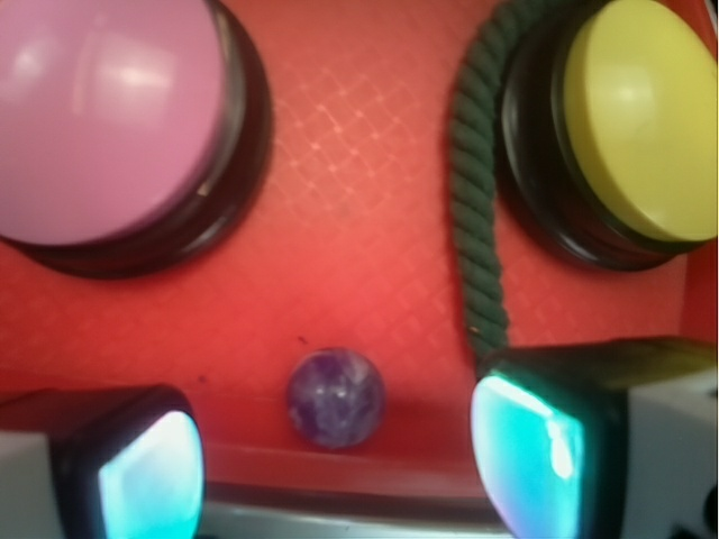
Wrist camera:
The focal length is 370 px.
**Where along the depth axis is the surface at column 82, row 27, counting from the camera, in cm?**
~7.3 cm.

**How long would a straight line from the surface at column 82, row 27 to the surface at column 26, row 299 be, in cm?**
~7.8 cm.

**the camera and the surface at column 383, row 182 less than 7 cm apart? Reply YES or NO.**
NO.

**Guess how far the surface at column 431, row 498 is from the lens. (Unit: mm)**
~101 mm.

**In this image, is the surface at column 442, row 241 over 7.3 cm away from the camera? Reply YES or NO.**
YES.

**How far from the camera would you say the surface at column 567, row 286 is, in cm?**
~11.7 cm.

